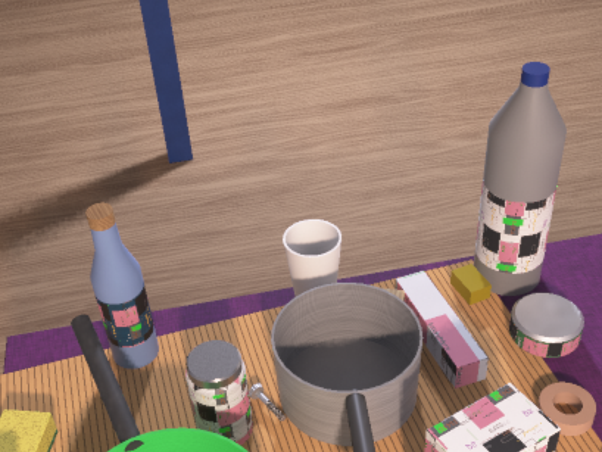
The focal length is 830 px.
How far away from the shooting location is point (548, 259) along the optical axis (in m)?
1.162

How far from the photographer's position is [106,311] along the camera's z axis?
97.9 cm

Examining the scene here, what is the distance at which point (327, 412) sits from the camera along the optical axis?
90.2cm

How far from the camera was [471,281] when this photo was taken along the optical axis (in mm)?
1099

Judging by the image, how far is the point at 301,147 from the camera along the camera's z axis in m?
2.745

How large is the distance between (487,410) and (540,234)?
0.343m

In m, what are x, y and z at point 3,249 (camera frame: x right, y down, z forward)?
(-0.879, 0.070, 2.416)

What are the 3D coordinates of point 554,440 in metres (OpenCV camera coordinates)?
(0.229, 0.195, 0.764)

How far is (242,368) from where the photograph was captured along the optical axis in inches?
35.14

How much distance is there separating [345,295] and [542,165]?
0.275 m

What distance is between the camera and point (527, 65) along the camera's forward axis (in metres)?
0.952

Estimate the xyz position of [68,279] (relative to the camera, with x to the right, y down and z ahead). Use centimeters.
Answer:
(-65.3, 14.9, 230.2)

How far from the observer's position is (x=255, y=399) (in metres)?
0.993

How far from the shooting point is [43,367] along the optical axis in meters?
1.048
